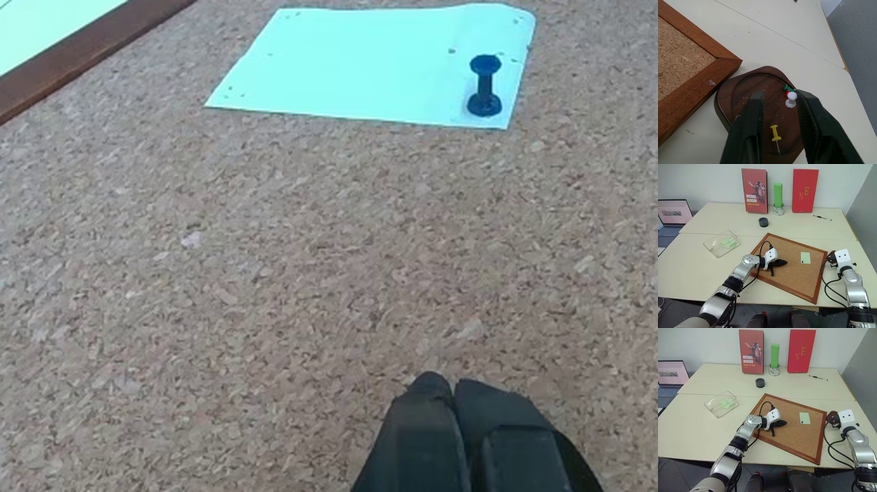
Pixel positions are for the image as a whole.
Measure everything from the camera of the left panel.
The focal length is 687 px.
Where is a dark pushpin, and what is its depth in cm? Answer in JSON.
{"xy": [482, 87], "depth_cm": 15.4}
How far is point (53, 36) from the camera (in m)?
0.229
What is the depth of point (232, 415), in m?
0.112
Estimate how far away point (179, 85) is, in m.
0.178
